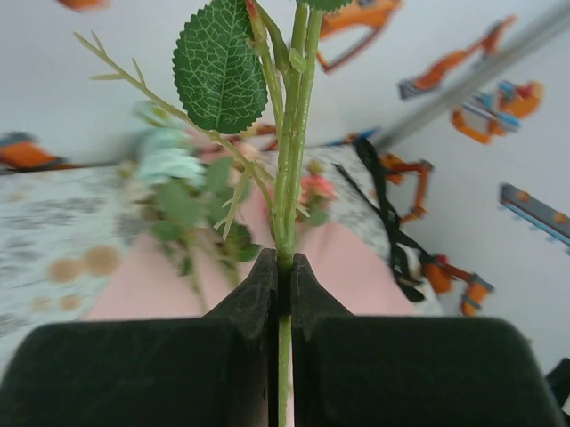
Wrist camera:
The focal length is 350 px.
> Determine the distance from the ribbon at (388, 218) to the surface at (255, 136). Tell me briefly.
Around 35.7 cm.
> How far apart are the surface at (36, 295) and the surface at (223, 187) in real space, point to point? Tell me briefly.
My estimate is 24.3 cm.
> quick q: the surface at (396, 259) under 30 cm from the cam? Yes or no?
no
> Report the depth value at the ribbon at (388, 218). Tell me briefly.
76.8 cm, roughly.
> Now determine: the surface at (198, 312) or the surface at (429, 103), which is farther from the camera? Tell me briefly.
The farther one is the surface at (429, 103).
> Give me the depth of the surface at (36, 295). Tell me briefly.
37.2 cm or so.
